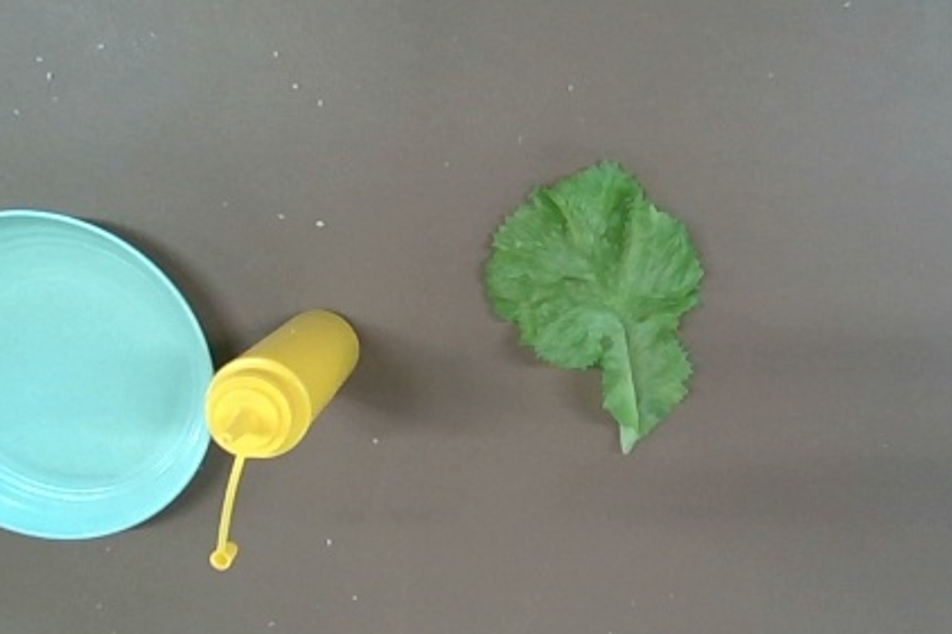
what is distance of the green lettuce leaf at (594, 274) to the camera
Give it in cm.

Roughly 51.1 cm.

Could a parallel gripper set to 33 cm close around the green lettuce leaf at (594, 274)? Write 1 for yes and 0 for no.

1

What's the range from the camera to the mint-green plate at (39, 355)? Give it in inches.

Roughly 20.5 in.

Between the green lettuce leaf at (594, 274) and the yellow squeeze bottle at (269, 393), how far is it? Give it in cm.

Roughly 21.0 cm.

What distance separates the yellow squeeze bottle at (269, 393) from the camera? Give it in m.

Roughly 0.381 m.

